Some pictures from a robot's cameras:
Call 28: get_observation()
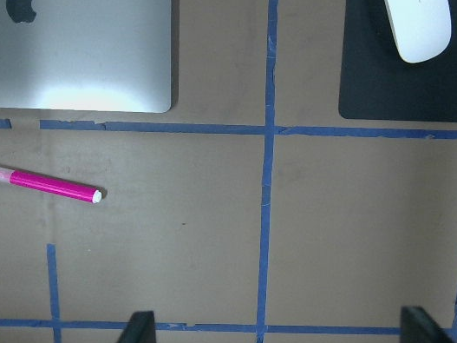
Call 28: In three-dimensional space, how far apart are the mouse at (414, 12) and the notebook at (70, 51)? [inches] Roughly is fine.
14
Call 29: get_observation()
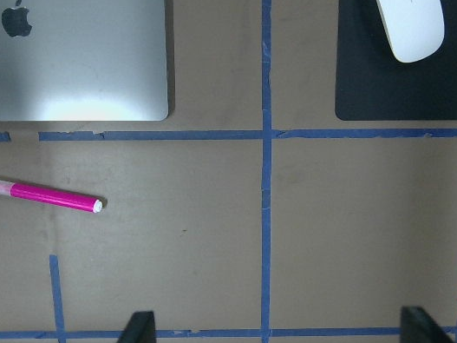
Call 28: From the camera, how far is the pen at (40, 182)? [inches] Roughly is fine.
18
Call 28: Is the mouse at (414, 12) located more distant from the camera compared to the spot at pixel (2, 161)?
No
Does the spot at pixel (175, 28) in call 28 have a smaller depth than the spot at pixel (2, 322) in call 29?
Yes
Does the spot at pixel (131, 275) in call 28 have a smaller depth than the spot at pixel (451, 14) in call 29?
No
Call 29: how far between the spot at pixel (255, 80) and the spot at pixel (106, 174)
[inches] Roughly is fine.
8
